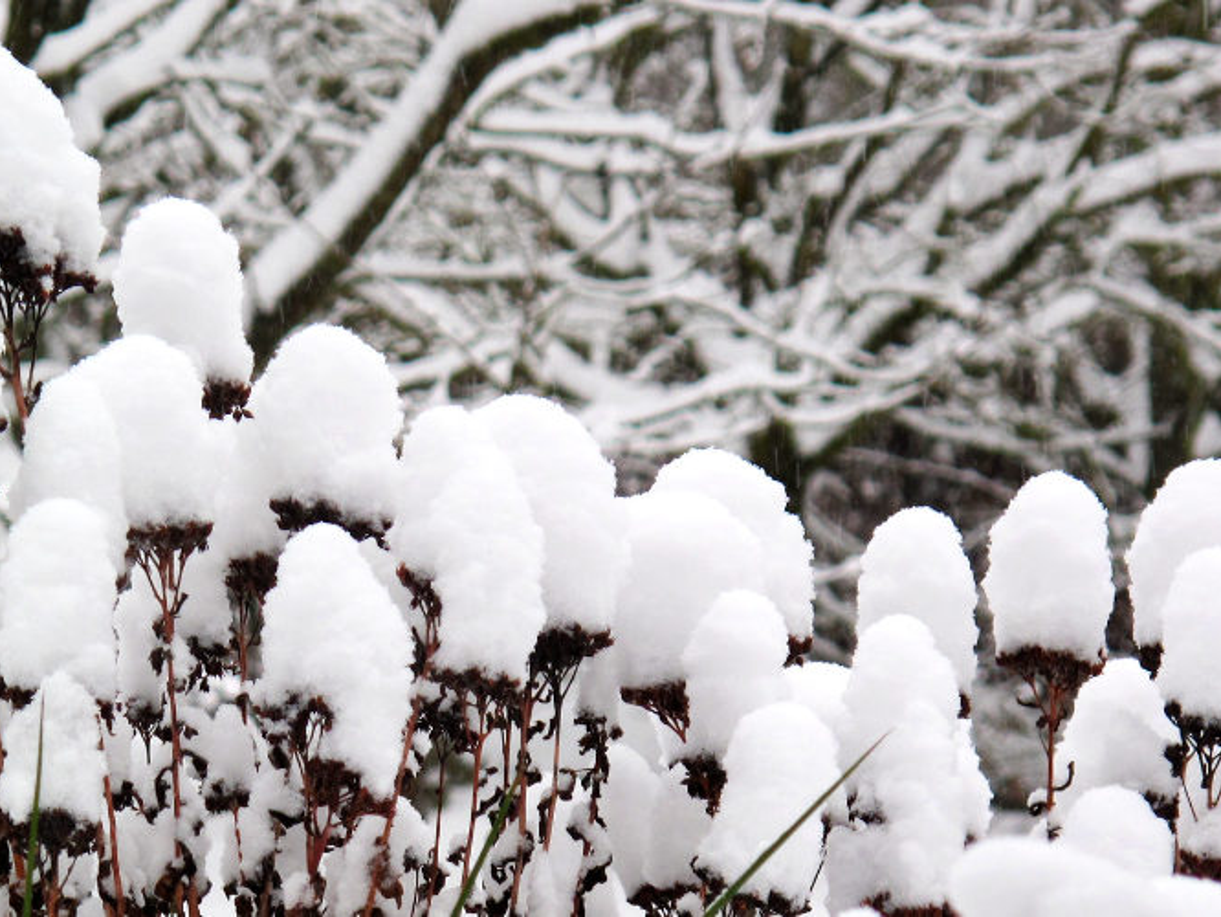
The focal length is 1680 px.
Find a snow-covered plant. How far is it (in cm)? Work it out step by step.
Location: (1051, 600)
Edge pixels: (1044, 813), (1051, 472)
Size in the image = √((1051 - 1044)² + (813 - 472)²) = 341 px
Real size ≈ 15.8 cm
Distance from the camera = focal length × real size / size in the image = 1680 × 15.8 / 341 = 77.8 cm
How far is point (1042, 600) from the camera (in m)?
0.77
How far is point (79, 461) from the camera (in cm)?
68.7
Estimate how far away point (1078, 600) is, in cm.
76.3
